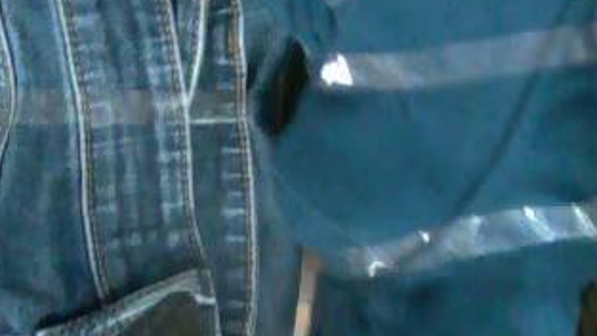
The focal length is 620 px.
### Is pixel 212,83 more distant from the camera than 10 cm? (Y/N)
Y

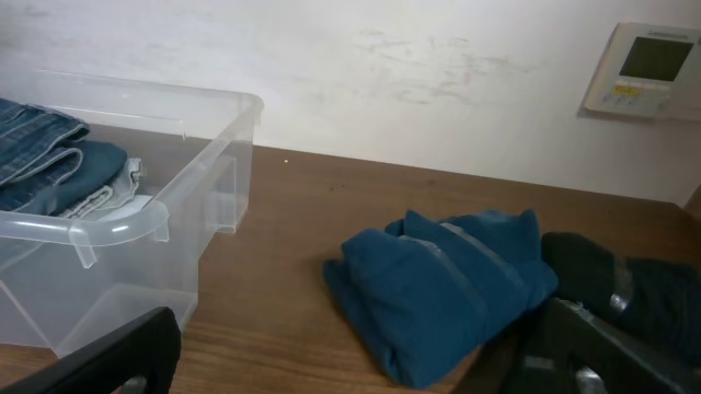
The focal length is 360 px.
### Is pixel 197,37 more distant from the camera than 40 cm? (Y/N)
Y

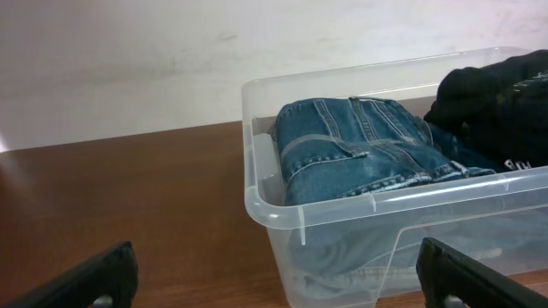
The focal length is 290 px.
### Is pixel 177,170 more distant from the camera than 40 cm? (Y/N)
Y

